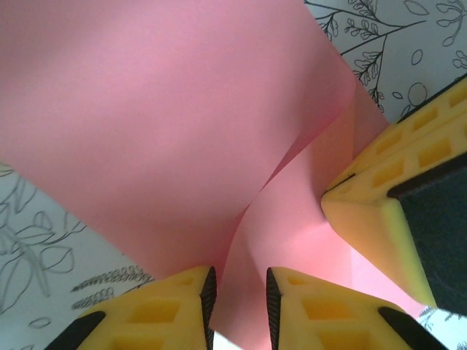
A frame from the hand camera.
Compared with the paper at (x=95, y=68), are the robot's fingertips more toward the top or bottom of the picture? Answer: The robot's fingertips are closer to the bottom edge than the paper at (x=95, y=68).
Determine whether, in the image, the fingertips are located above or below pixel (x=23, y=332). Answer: In the image, the fingertips are above pixel (x=23, y=332).
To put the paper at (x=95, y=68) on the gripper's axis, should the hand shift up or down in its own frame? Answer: You'd move up.
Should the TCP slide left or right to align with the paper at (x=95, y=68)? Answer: Left, judging by the image.
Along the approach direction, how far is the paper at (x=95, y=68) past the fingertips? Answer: Something like 16 millimeters.
